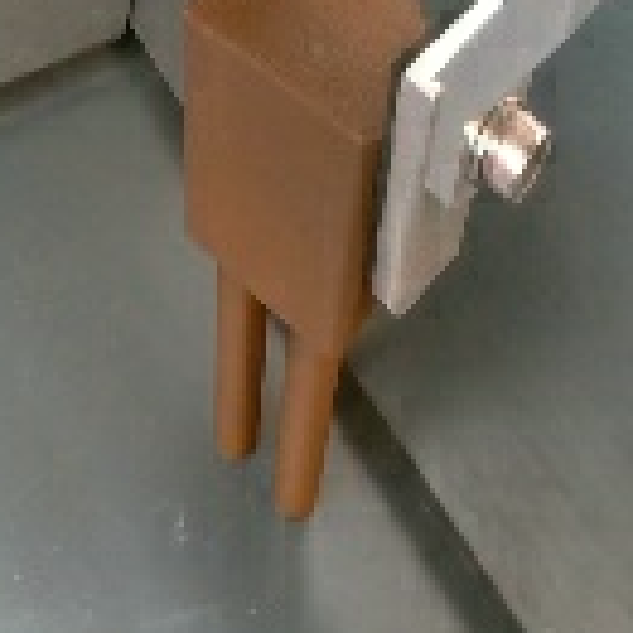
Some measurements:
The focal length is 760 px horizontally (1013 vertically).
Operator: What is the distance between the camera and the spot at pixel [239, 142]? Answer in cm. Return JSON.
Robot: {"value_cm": 13.6}
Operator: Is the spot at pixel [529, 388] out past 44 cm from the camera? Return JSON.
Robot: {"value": false}
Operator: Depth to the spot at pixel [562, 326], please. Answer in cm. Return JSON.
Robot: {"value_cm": 18.2}
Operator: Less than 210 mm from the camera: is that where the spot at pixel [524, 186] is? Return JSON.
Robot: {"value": true}
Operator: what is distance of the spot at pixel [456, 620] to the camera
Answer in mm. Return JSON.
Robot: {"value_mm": 189}
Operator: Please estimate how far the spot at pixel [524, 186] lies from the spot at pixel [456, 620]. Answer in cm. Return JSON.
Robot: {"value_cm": 10.3}
